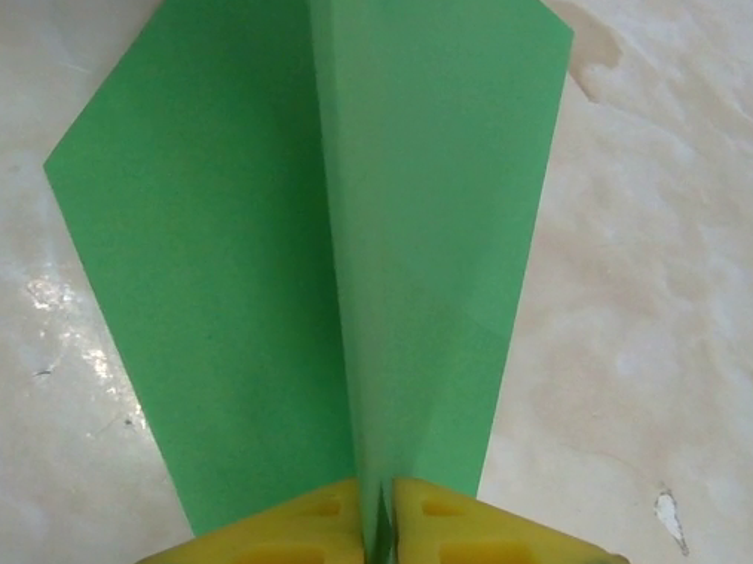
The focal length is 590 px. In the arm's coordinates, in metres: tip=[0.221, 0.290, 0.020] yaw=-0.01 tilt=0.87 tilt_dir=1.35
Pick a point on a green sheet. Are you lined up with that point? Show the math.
Green sheet: at (242, 247)
Going straight down, the gripper lands at: (366, 510)
Gap right in the picture ≈ -0.026 m
Gap up in the picture ≈ 0.048 m
Picture right, in the arm's axes = (cos(yaw), sin(yaw)) = (cos(-0.01), sin(-0.01)) = (1.000, -0.010)
Picture up, in the arm's axes = (-sin(yaw), cos(yaw)) = (0.010, 1.000)
Move = gap right · picture right + gap up · picture up = -0.026 · (1.000, -0.010) + 0.048 · (0.010, 1.000) = (-0.026, 0.048) m
Target = tip + move = (0.221, 0.290) + (-0.026, 0.048) = (0.195, 0.338) m
Distance to move = √((-0.026)² + 0.048²) = 0.055 m
Lined up (within 0.02 m)? 0.055 ≥ 0.02, so no
